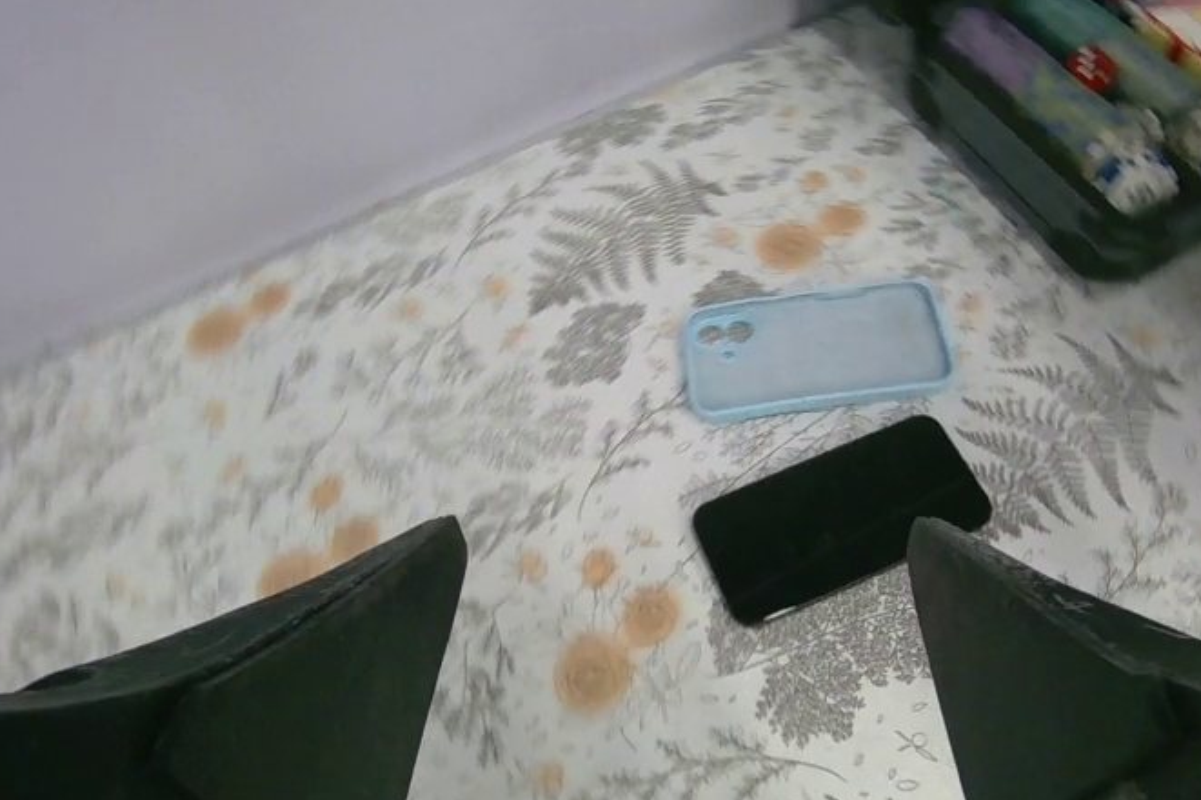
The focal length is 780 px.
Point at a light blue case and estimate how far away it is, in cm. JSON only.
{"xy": [809, 351], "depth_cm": 46.2}
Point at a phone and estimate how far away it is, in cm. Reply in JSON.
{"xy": [803, 530], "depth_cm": 40.7}
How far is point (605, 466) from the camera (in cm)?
44.4
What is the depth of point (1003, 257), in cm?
48.0
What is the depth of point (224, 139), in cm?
48.7
